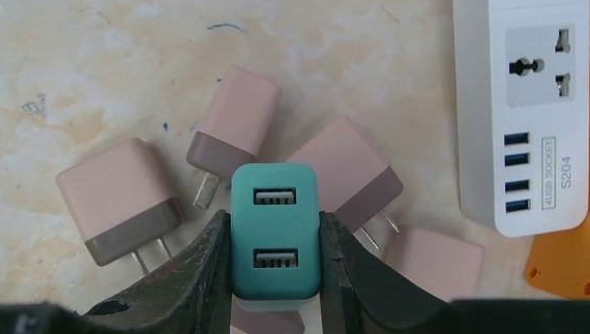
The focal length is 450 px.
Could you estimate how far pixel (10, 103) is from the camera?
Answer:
About 0.212m
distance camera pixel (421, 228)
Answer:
About 0.212m
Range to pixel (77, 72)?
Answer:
About 0.216m
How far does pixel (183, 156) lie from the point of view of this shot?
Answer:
About 0.221m
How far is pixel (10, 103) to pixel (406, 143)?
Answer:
About 0.197m
